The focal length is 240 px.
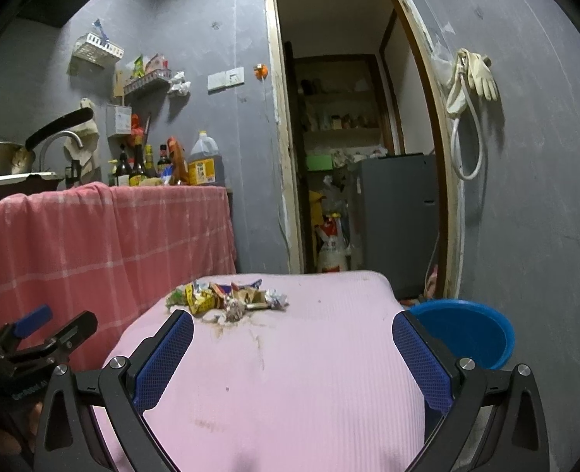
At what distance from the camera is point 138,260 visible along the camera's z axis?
410mm

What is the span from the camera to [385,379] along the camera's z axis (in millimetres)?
191

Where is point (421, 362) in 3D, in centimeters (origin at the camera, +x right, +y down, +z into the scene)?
(5.1, 4.9, 7.3)

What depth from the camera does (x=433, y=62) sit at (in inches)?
26.81

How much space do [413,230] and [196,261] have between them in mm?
1139

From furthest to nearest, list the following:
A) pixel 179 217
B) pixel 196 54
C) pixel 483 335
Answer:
pixel 196 54, pixel 179 217, pixel 483 335

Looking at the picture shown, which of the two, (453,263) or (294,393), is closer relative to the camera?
(294,393)

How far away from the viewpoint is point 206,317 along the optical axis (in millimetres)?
353

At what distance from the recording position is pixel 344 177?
1735 mm

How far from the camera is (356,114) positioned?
6.561 ft

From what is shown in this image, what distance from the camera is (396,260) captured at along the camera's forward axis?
1268 millimetres

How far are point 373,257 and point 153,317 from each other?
1.168 meters

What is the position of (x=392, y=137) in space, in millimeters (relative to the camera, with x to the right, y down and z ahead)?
(922, -897, 1888)

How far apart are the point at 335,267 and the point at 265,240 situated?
1024mm

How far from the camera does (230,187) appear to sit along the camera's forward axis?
0.940 m

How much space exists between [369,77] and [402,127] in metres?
0.680

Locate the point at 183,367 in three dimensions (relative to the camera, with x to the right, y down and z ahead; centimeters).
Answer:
(-12.7, 15.4, 23.0)

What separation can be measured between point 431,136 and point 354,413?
1.564 metres

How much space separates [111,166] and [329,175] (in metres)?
1.555

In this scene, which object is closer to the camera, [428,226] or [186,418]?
[186,418]

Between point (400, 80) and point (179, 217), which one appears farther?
point (400, 80)

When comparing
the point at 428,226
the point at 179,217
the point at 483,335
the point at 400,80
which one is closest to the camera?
the point at 483,335

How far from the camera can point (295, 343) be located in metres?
0.269
